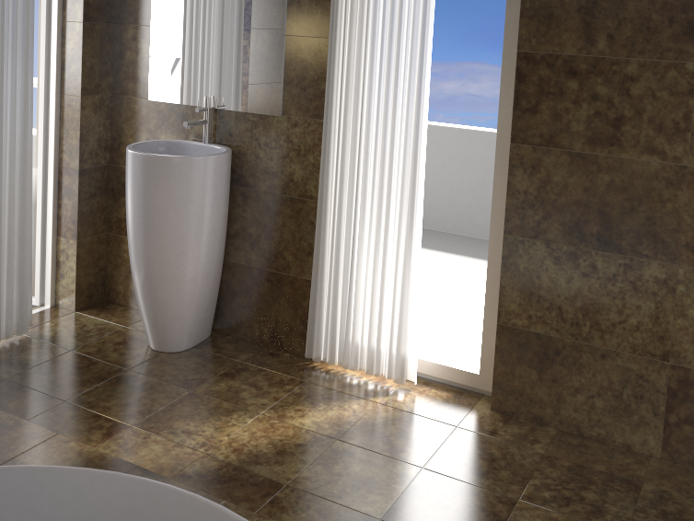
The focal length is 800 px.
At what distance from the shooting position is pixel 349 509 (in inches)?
105

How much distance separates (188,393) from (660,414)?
5.85 feet

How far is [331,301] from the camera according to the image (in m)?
3.52

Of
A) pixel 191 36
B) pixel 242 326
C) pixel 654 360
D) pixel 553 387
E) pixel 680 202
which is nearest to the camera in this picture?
pixel 680 202

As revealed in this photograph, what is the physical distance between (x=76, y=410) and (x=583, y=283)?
6.39 feet

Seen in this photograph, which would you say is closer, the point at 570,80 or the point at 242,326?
the point at 570,80

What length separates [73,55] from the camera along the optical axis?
3.74 meters

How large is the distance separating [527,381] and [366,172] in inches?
40.5

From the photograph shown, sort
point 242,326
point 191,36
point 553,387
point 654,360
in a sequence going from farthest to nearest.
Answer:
point 242,326
point 191,36
point 553,387
point 654,360

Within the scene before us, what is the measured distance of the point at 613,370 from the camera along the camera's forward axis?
10.1ft

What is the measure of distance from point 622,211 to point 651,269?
0.73 feet

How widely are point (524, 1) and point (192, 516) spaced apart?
6.66ft

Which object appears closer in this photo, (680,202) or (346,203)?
(680,202)

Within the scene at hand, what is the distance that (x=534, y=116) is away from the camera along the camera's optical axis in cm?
296

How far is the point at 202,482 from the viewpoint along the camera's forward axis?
2768 millimetres

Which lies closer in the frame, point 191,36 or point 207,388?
point 207,388

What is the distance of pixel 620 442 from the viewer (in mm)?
3122

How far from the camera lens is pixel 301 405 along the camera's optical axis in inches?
130

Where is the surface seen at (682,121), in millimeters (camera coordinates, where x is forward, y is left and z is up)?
(2722, -1168, 475)

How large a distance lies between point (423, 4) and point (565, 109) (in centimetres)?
69

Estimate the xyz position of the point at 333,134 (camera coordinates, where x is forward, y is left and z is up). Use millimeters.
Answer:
(3370, 58, 531)

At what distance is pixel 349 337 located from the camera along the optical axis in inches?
139

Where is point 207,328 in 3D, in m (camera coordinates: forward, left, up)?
(3.81, 0.64, -0.30)
